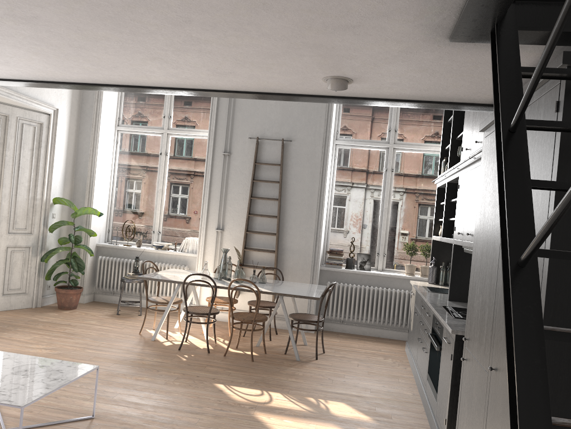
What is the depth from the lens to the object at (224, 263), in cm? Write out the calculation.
Edge pixels: (224, 248), (222, 279)
Actual size across the line of sight: about 40.9 cm
Size in pixels = sqrt((224 - 222)^2 + (279 - 248)^2) = 31 px
Focal length: about 490 px
Depth = focal length * actual size / size in pixels = 490 * 40.9 / 31 = 646.5 cm
